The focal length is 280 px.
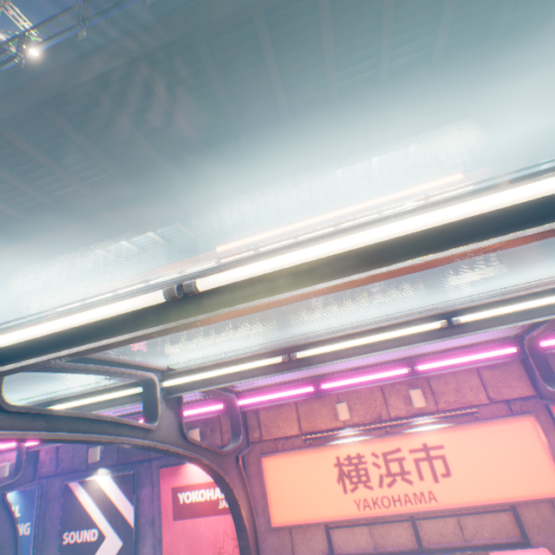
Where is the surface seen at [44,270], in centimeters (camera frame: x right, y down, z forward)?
(-1478, -41, 1761)

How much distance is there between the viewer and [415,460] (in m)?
6.70

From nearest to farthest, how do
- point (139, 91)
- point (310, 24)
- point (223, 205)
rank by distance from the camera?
1. point (310, 24)
2. point (139, 91)
3. point (223, 205)

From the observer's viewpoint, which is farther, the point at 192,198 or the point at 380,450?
the point at 192,198

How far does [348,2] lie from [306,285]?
9.80 meters

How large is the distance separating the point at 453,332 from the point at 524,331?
355 cm

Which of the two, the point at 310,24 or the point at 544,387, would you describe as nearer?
the point at 544,387

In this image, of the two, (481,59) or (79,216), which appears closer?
(481,59)

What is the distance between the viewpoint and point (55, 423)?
300cm

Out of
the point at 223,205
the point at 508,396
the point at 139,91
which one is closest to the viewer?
the point at 508,396

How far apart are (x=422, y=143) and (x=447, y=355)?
433 inches

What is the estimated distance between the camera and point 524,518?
6.15 meters

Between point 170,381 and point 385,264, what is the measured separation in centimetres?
421

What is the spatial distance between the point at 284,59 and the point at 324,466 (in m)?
11.8

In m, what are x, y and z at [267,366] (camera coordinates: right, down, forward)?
(-0.16, 1.46, 4.57)

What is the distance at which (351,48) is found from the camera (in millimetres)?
8844

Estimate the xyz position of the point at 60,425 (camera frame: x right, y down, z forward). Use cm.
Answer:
(-238, 162, 304)

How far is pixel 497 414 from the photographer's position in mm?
6797

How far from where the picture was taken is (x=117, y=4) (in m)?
8.61

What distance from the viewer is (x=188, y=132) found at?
1004 centimetres

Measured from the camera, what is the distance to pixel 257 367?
4602mm

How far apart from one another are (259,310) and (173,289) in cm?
58

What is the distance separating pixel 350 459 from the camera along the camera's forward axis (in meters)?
7.04
